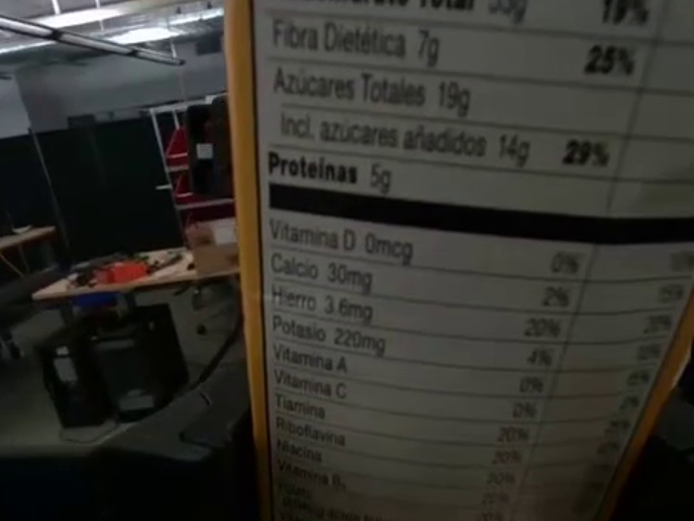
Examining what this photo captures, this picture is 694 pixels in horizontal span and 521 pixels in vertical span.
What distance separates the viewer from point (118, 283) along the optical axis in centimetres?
301.3

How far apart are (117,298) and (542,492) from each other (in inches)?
143.62

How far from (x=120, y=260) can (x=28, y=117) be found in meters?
2.07

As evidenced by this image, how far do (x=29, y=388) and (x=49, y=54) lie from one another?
9.258ft

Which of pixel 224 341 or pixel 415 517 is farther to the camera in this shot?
pixel 224 341

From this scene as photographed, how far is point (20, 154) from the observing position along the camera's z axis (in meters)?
4.41

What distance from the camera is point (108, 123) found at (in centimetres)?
445.7

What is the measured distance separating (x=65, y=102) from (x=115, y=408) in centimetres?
289.4

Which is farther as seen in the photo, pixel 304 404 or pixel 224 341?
pixel 224 341

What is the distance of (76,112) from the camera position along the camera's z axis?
4539mm

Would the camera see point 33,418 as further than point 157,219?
No

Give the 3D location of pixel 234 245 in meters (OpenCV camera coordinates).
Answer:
(-0.646, -0.087, 2.908)

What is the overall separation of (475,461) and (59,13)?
16.578 ft

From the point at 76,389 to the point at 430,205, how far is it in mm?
3486

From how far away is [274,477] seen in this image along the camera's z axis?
68 millimetres

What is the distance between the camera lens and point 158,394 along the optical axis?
3.03m

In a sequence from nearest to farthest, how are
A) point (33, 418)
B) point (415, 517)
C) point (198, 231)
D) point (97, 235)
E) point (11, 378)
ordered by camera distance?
point (415, 517) → point (198, 231) → point (33, 418) → point (11, 378) → point (97, 235)

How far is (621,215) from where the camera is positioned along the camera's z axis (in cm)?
4.6

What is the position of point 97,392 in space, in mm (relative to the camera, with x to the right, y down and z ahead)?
(-1508, 801, 3066)

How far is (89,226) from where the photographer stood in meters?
4.37

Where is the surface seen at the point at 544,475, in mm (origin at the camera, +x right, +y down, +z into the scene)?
(25, 27, 60)

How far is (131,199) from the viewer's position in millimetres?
4443

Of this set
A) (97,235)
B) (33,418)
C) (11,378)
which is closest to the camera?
(33,418)
